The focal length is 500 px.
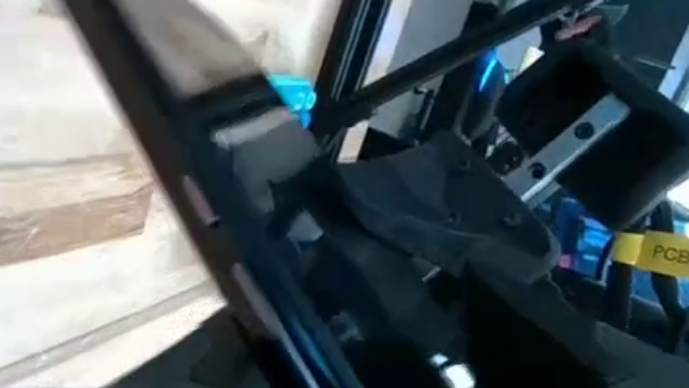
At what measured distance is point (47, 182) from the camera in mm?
268

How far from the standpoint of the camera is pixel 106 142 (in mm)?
293

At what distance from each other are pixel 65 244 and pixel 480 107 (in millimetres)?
682

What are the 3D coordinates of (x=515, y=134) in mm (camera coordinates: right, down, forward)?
(65, -22, 191)

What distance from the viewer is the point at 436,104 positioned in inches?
33.75

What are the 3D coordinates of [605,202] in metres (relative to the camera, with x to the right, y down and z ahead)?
(0.089, 0.003, 0.171)

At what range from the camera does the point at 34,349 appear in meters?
0.308

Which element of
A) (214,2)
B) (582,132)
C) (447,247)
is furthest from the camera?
(214,2)

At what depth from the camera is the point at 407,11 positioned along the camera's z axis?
24.48 inches

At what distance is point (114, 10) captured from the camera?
3.09 inches

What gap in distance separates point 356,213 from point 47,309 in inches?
10.84

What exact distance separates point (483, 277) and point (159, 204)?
12.23 inches

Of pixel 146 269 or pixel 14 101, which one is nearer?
pixel 14 101

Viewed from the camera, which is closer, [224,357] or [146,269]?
[224,357]

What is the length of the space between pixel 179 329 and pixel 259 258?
41.0 centimetres

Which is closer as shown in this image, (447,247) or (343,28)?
(447,247)

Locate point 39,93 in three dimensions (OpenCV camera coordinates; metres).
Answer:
(-0.150, -0.049, 0.244)

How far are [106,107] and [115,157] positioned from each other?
0.034 metres

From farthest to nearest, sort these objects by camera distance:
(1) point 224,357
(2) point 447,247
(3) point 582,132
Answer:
(3) point 582,132 → (2) point 447,247 → (1) point 224,357

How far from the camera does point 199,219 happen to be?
0.247 ft

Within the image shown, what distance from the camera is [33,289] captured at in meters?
0.288

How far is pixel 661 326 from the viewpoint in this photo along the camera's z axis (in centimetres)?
22.2

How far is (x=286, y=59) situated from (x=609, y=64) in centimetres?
30.4
